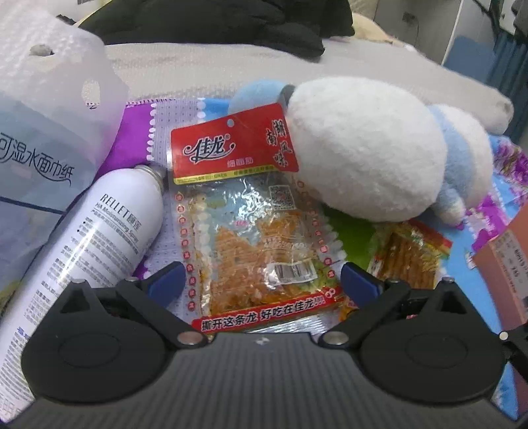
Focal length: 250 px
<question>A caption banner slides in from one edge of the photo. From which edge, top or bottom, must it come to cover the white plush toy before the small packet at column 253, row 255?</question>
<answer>top</answer>
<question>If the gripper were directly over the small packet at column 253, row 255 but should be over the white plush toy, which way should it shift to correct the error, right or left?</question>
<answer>right</answer>
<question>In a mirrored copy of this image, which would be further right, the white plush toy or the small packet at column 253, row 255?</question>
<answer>the small packet</answer>
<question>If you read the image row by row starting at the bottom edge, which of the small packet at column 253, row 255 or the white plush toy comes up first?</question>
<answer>the small packet</answer>
